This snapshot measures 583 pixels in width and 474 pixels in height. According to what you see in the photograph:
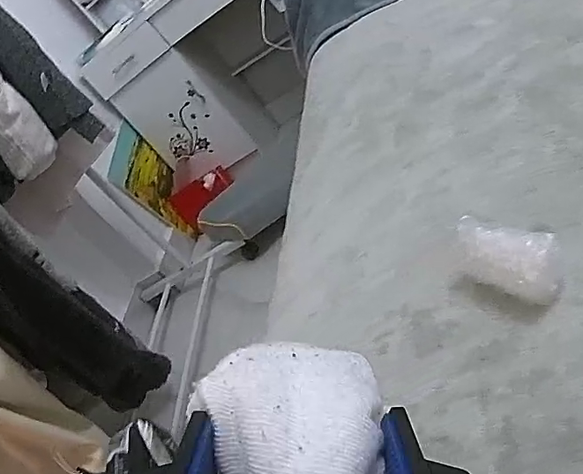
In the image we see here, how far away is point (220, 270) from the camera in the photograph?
4.917 feet

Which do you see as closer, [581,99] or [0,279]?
[581,99]

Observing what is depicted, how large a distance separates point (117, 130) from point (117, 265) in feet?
1.52

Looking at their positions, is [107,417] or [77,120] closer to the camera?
[107,417]

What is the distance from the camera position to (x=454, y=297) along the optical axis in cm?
30.3

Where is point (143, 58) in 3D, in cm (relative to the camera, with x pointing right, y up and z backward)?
(-46.1, 56.3, -159.0)

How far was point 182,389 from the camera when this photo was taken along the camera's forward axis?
44.03 inches

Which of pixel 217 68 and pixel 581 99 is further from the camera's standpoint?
pixel 217 68

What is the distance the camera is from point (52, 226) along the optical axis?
4.337 ft

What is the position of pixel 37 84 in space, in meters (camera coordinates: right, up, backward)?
(-0.517, 0.320, -0.993)

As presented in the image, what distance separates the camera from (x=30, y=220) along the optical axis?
1.24 m

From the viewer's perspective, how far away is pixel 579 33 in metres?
0.42

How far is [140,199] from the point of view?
160.7cm

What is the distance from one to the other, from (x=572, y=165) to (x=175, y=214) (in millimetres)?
1510

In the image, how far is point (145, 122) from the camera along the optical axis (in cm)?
171.9

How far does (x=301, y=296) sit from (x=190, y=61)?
139.9 cm

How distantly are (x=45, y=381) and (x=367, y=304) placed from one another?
580 mm

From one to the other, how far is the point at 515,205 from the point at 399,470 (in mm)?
271

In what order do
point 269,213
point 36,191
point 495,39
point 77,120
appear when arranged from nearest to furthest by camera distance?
point 495,39, point 77,120, point 36,191, point 269,213

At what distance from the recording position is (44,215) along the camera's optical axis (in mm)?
1269

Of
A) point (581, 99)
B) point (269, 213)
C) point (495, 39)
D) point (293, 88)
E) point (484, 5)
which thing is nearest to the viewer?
point (581, 99)

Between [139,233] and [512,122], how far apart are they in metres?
1.29

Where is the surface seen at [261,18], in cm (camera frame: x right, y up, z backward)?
(-10.2, 73.9, -173.0)
